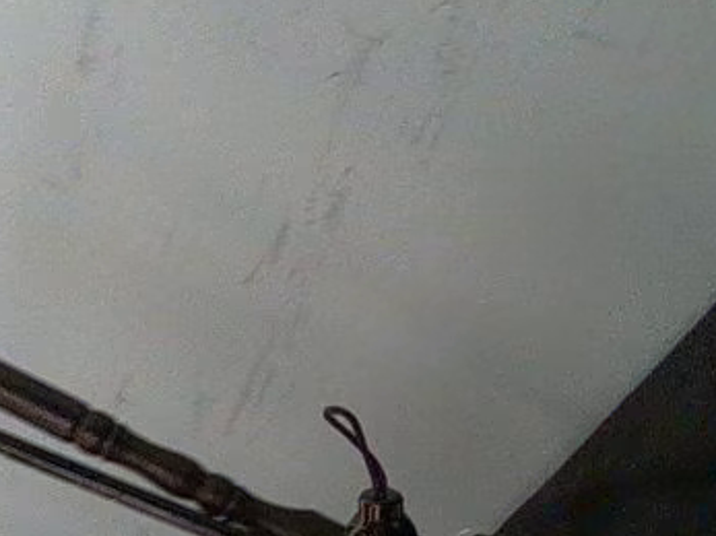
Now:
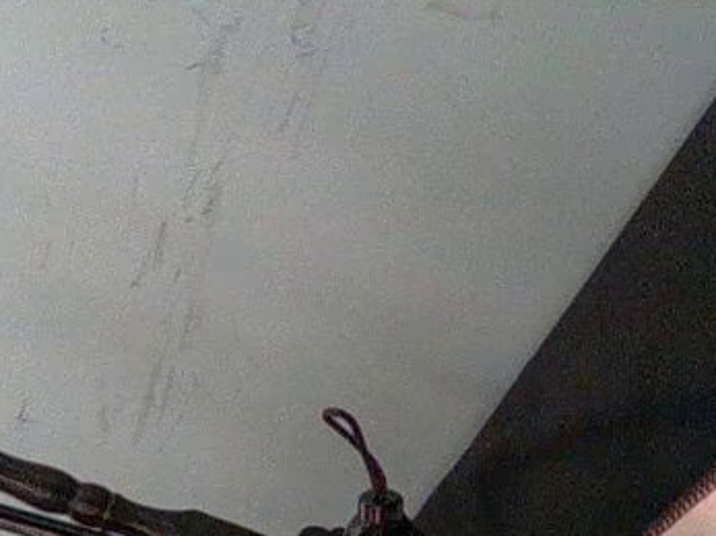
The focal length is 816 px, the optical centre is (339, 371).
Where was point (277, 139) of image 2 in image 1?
[408, 151]
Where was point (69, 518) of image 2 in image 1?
[196, 505]
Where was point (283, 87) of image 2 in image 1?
[421, 101]
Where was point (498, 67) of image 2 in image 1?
[639, 98]
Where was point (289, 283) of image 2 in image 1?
[400, 293]
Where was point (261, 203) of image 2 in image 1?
[383, 212]
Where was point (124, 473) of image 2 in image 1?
[213, 461]
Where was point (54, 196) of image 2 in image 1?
[183, 189]
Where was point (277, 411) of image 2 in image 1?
[371, 416]
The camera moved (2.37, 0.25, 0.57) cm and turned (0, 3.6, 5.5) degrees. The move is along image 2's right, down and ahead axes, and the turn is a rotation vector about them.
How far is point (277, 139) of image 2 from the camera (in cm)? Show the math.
Match in image 1: (408, 151)
Lens distortion: small
With the camera's turn undone = (408, 151) rotated by (0, -3.6, -5.5) degrees = (335, 148)
Disparity in x = 335 - 277 = 58 px
Pixels from centre = 335 - 339 = -4 px
Depth = (focal length * move right - pixels from centre * move ahead) / disparity = (816 * 2.37 - (-4) * 0.57) / 58 = (1933.92 - (-2.28)) / 58 = 1936.2 / 58 = 33.4 cm
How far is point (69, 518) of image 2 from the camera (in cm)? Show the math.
Match in image 1: (196, 505)
Lens distortion: small
With the camera's turn undone = (196, 505) rotated by (0, -3.6, -5.5) degrees = (156, 522)
Disparity in x = 156 - 69 = 87 px
Pixels from centre = 156 - 339 = -183 px
Depth = (focal length * move right - pixels from centre * move ahead) / disparity = (816 * 2.37 - (-183) * 0.57) / 87 = (1933.92 - (-104.31)) / 87 = 2038.23 / 87 = 23.4 cm
